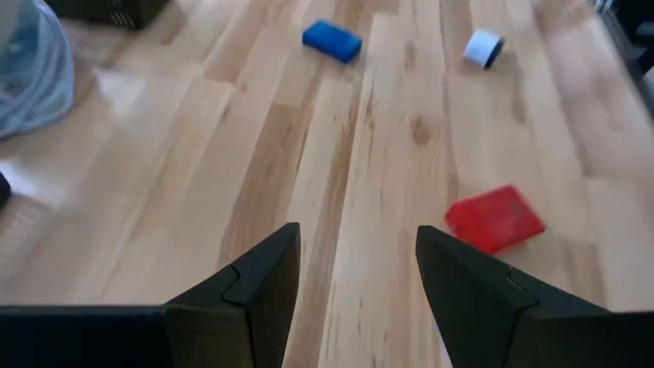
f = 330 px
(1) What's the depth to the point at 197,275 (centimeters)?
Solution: It's roughly 23.7 centimeters from the lens.
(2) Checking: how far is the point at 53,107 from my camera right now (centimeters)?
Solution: Maybe 30.5 centimeters.
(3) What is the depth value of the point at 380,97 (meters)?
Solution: Somewhere near 0.350 meters.
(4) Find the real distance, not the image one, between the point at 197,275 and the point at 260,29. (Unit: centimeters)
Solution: My estimate is 30.2 centimeters.
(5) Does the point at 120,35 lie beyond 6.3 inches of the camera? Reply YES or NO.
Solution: YES
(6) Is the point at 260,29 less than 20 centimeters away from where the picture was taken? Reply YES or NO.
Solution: NO
